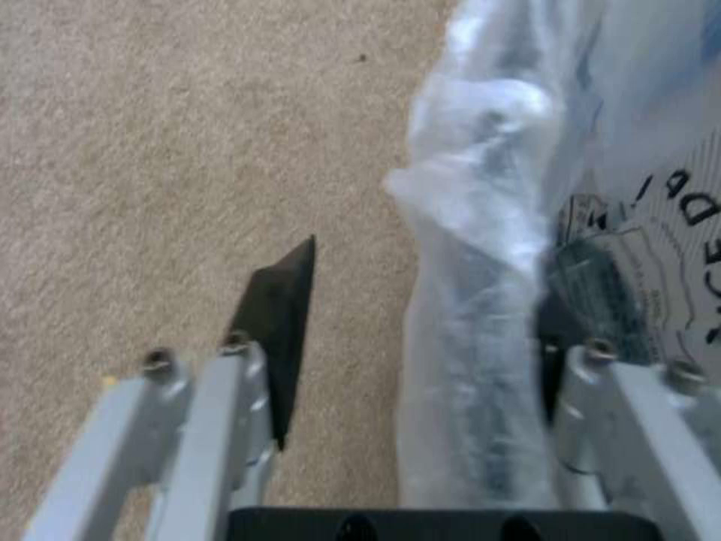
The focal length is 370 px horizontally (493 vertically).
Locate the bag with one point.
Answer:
[474,301]

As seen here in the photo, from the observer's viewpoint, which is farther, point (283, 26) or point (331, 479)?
point (283, 26)

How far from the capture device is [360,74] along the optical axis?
35.8 cm

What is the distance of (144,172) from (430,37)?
0.291 metres

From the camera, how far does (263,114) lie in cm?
34.1

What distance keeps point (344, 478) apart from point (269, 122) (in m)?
0.245

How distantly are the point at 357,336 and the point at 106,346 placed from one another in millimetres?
205

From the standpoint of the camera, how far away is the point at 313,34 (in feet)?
1.181

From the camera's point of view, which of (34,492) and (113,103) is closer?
(34,492)

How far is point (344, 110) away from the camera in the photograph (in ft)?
1.148

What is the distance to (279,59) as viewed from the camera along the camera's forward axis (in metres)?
0.352

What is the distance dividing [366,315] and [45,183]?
290 mm

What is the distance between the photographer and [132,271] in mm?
308

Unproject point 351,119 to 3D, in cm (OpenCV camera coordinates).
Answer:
(-0.7, -10.9, 34.9)

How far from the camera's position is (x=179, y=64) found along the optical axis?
1.122ft

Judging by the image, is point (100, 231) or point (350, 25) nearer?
point (100, 231)

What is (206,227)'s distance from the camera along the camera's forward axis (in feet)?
1.047

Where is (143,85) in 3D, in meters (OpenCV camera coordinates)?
(-0.198, -0.130, 0.336)
